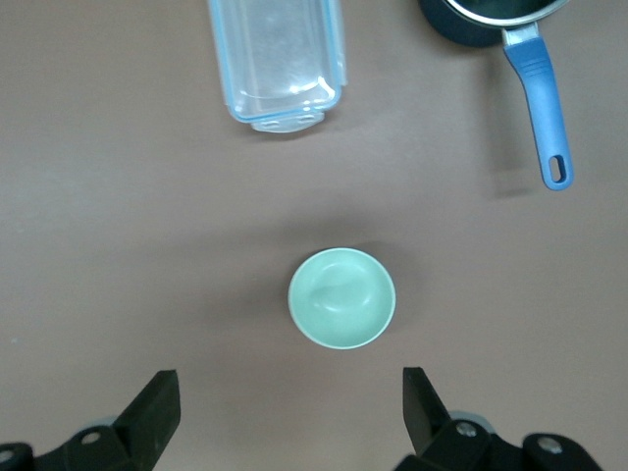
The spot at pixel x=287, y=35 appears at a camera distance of 16.6 in.
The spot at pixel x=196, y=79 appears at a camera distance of 19.7 in.
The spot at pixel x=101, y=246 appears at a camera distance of 21.8 in.
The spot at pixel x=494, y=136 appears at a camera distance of 18.9 in.
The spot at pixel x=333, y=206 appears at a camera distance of 20.3 in.
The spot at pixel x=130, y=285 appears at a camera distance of 22.1 in.
